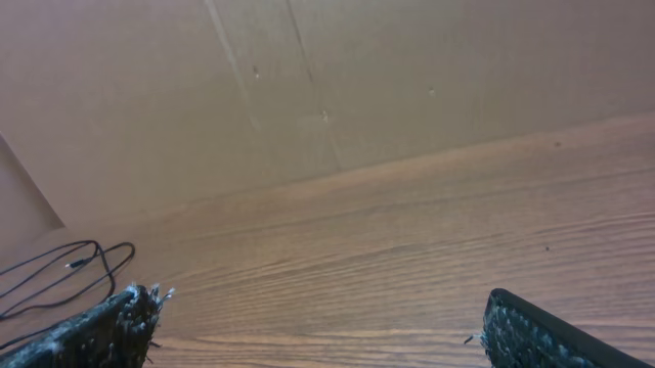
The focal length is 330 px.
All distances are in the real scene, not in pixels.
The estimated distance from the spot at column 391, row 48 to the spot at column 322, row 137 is 20.0 cm.
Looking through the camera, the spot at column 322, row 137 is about 64.1 cm away.
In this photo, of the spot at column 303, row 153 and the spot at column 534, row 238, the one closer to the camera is the spot at column 534, row 238.
